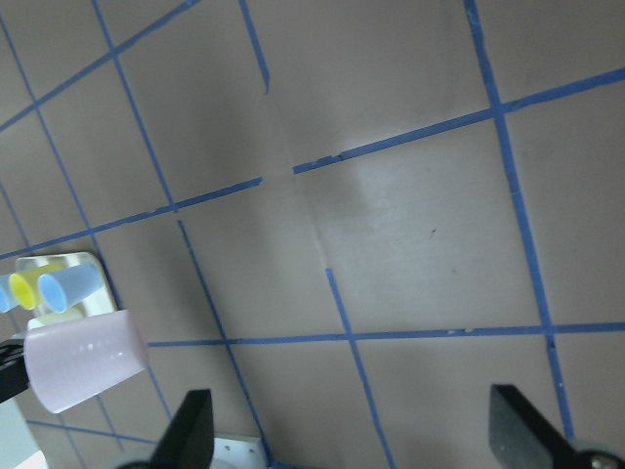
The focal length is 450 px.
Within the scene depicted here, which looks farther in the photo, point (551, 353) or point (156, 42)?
point (156, 42)

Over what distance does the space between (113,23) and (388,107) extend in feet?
1.41

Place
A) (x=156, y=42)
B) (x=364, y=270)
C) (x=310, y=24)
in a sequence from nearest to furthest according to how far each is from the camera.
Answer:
(x=310, y=24)
(x=364, y=270)
(x=156, y=42)

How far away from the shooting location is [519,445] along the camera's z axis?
0.12 meters

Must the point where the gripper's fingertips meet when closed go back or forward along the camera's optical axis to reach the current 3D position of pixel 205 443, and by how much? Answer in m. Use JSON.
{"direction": "back", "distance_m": 0.024}

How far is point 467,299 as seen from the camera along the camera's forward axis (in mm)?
522

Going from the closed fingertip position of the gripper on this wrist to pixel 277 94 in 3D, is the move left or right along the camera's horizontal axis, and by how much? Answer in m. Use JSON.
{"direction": "left", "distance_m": 0.057}

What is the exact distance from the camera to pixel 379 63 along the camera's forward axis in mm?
483

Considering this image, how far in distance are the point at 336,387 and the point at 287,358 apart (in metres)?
0.09

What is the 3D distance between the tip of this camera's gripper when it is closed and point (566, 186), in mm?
372

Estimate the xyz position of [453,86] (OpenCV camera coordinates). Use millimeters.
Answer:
(139, -148, 455)

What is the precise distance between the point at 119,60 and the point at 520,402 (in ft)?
2.31

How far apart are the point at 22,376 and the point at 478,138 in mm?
523

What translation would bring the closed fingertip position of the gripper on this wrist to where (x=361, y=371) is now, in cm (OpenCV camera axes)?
(5.4, 13.4, 47.4)

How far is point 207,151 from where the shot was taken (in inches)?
25.18

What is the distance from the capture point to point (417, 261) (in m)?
0.54

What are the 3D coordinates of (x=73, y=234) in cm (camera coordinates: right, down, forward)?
(-46.3, -0.1, 87.2)

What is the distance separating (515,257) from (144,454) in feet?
3.08

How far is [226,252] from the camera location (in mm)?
687

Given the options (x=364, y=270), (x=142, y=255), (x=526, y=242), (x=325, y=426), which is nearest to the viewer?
(x=526, y=242)

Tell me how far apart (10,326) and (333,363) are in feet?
3.11

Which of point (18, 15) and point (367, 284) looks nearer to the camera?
point (367, 284)

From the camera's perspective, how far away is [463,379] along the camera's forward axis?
1.831ft

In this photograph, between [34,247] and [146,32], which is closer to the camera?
[146,32]

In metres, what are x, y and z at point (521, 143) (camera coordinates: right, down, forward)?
(0.201, -0.089, 0.441)

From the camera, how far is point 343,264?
0.59 metres

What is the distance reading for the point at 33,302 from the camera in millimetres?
871
